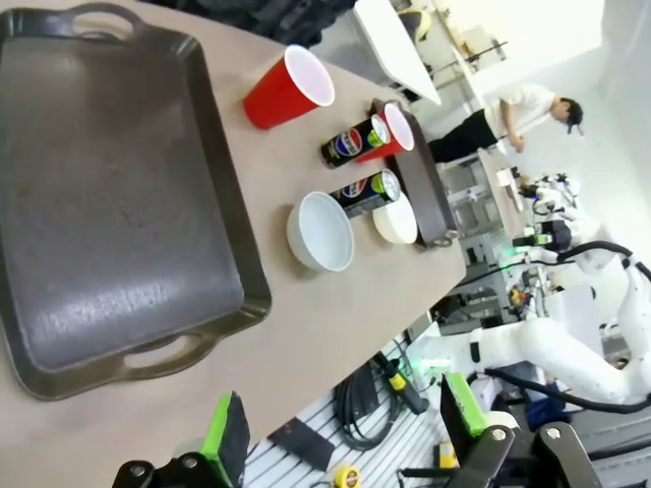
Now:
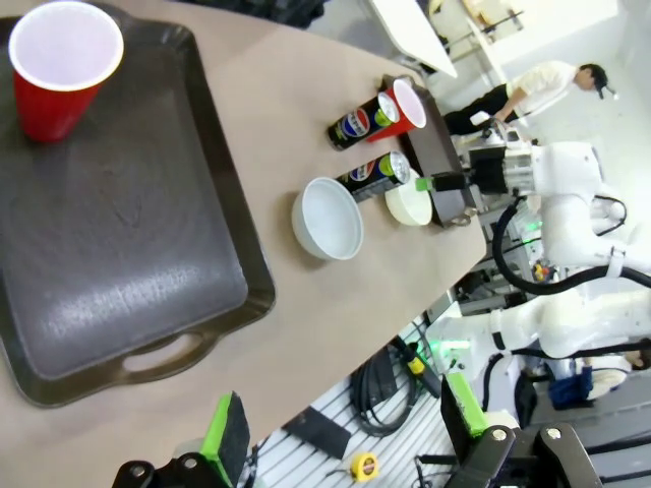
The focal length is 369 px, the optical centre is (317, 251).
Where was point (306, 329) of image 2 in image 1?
[298, 338]
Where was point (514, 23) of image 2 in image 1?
[497, 53]
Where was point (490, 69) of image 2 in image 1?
[472, 98]
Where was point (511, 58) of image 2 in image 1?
[492, 88]
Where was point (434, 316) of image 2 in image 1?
[415, 335]
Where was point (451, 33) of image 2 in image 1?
[435, 60]
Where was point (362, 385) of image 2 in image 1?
[346, 399]
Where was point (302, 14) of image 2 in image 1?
[303, 39]
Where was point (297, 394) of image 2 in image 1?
[288, 401]
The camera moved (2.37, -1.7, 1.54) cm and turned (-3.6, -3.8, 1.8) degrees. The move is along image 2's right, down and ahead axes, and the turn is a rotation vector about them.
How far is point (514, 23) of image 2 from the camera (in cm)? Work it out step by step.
In image 1: (497, 53)
Lens distortion: too large to triangulate
Estimated depth ~ 316.6 cm
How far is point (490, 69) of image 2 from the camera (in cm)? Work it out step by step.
In image 1: (472, 98)
Lens distortion: too large to triangulate
Estimated depth ~ 353.0 cm
